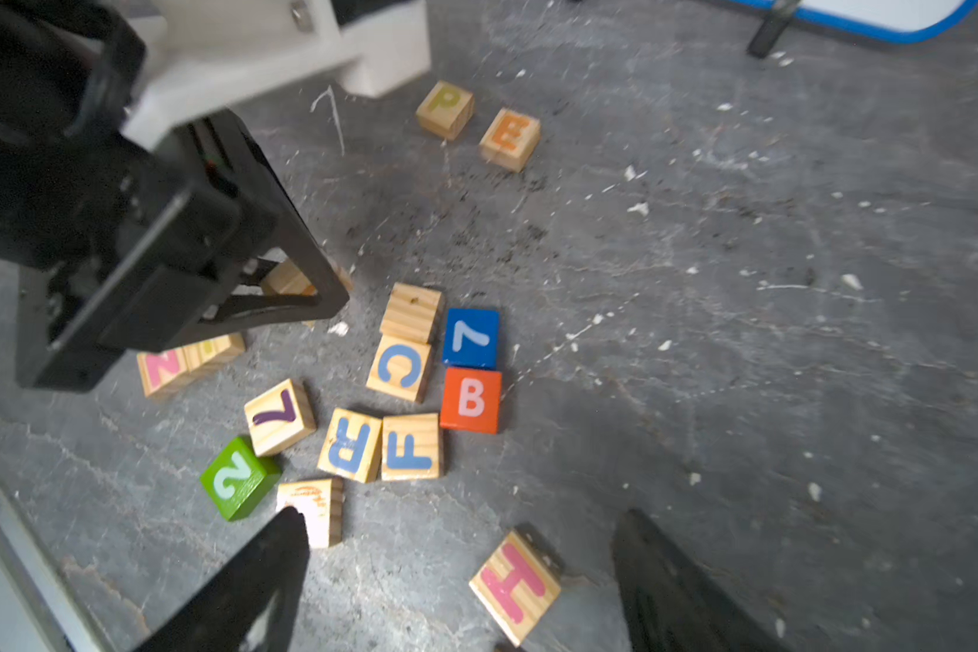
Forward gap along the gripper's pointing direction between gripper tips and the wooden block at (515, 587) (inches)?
Approx. 1.6 in.
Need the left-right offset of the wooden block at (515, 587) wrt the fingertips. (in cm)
Right: 2.1 cm.
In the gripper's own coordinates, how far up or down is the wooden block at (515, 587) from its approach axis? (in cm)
Down: 9.7 cm.
